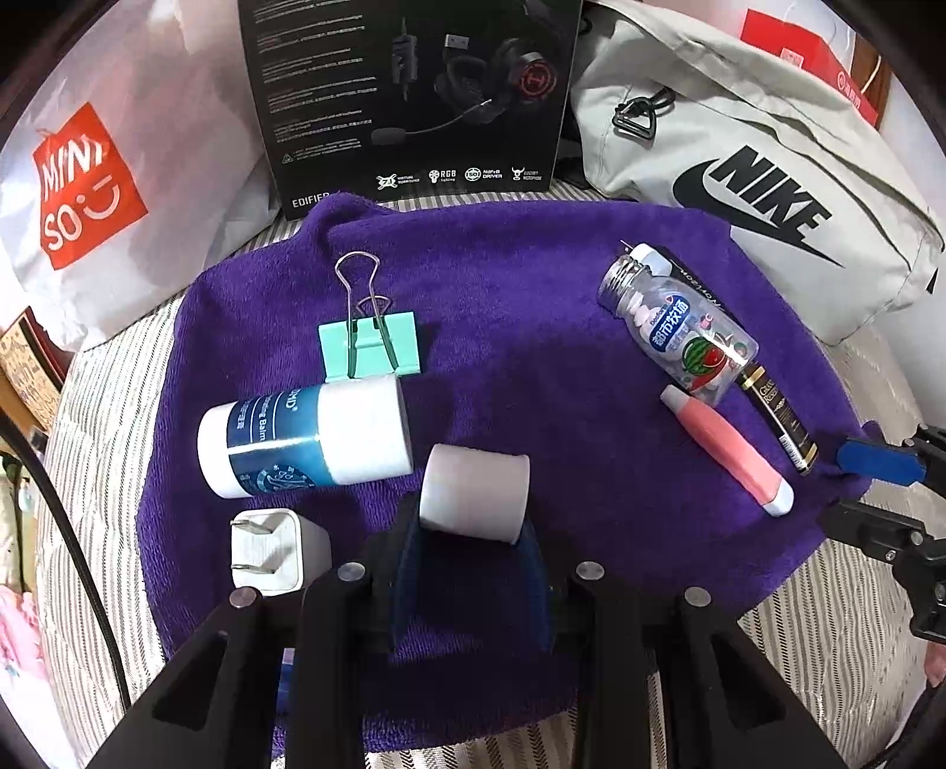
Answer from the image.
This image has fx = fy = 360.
(1) If motion from the white plug's position to the white roll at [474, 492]'s position continued one more equal step, would it end up to the left or right of the white roll?
Solution: Right.
(2) After a quarter turn clockwise of the image, which of the teal binder clip or the white roll lies closer to the right edge?
Solution: The teal binder clip.
(3) If this scene were split into depth-ordered layers for compositing, would the layer for the teal binder clip sit below the layer for the white plug?
Solution: Yes.
(4) From the camera's view, does putting your hand on the left side of the white roll and pushing move the white roll toward the pink tube?
Solution: Yes.
(5) Which direction, left or right, must x grow across the image so that the pink tube gets a smaller x than the teal binder clip?
Solution: Left.
(6) Where should a robot be, right or left of the white plug, to pull it away from the side edge of the picture it's nearest?
Solution: Right.
